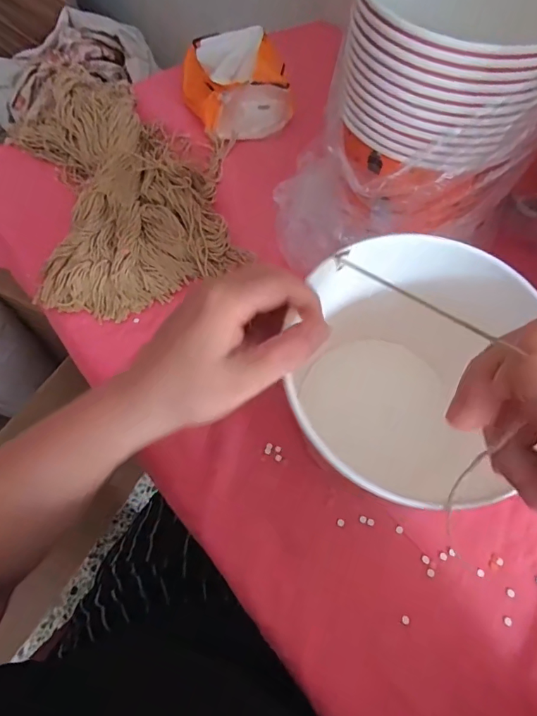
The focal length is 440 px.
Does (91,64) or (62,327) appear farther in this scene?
(91,64)

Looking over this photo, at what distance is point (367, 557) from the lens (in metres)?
0.331

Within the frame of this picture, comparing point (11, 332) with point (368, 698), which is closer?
point (368, 698)

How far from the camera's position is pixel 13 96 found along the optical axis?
3.313ft

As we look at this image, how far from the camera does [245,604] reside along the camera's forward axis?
1.048 feet

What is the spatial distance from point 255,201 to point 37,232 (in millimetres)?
364

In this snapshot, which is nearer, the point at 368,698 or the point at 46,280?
the point at 368,698

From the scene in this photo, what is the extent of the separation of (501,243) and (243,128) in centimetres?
33.8

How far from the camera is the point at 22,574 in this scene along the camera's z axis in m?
0.311

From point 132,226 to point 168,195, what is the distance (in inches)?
2.03

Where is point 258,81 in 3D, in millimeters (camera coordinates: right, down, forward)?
(-12, -335, 537)

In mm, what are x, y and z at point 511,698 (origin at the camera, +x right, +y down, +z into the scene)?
(156, 218, 285)

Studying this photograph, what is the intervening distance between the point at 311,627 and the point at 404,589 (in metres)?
0.072

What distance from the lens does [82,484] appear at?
258mm

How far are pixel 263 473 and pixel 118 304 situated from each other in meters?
0.215

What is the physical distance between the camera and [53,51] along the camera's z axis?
38.06 inches

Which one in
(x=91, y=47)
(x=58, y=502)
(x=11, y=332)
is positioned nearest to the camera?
(x=58, y=502)

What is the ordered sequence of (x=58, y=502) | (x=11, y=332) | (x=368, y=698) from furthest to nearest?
(x=11, y=332), (x=368, y=698), (x=58, y=502)

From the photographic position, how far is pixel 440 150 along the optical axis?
313 millimetres

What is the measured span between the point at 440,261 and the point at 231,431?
20.5 centimetres

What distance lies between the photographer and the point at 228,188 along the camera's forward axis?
20.16 inches

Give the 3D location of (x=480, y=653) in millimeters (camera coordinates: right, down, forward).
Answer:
(143, 200, 299)

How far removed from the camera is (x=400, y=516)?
1.127 feet
